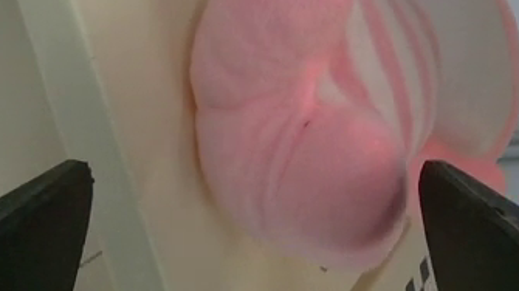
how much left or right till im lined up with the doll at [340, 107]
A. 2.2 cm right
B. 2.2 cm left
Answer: A.
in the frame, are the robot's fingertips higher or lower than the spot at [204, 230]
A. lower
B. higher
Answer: B.
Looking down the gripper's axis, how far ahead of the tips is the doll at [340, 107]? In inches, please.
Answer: 0.7 in
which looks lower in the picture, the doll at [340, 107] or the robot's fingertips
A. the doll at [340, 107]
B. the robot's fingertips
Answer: B.
